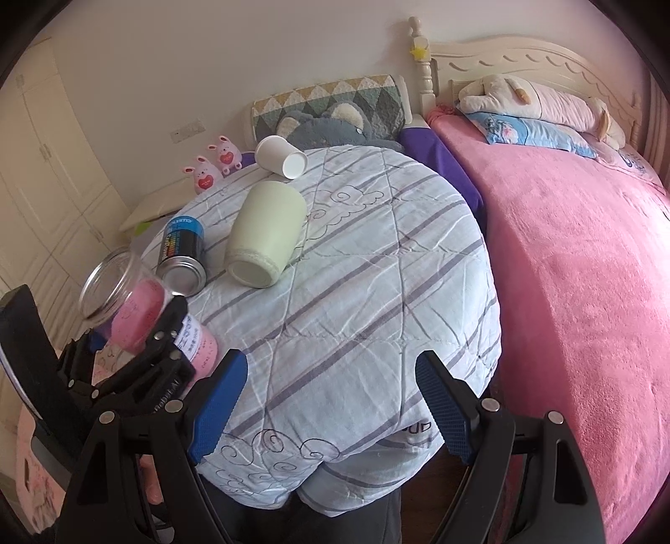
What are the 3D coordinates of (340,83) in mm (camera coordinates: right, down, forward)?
(45, -907, 886)

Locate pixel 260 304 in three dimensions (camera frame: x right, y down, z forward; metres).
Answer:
(-0.071, 0.017, 0.257)

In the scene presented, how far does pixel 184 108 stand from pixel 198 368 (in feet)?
5.039

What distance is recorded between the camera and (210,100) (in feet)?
3.303

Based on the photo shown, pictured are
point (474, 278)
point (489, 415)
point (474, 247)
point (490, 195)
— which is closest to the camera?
point (489, 415)

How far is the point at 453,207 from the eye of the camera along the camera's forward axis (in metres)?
0.288

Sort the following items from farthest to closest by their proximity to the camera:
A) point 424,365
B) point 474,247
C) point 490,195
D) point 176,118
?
1. point 176,118
2. point 490,195
3. point 474,247
4. point 424,365

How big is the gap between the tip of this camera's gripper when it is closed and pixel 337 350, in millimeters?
75

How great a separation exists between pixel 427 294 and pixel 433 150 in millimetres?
678

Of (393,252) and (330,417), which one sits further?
(393,252)

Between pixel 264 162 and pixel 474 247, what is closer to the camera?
pixel 474 247

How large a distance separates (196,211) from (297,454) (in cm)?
45.8

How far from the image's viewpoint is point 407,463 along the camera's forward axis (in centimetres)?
19.2

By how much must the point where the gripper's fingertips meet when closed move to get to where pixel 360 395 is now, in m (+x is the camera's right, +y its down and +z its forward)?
(0.021, 0.043, 0.047)

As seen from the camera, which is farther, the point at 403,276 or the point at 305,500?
the point at 305,500

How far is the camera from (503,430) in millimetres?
57

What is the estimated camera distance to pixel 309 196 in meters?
0.368

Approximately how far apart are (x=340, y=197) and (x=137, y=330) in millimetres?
296

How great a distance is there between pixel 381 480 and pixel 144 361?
0.236m

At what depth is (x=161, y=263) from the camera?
0.248 meters

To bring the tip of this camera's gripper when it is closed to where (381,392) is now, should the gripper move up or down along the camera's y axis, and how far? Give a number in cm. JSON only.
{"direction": "down", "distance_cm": 4.1}

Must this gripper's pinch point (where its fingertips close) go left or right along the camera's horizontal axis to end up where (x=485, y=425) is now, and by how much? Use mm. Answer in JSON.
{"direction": "right", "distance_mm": 49}

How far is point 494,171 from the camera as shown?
57.5cm

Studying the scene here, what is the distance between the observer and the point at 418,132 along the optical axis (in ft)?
2.646

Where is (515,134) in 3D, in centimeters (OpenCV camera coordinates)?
(70.0, -57.4, 65.7)

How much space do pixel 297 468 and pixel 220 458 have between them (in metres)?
0.069

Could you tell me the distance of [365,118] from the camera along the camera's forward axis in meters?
0.867
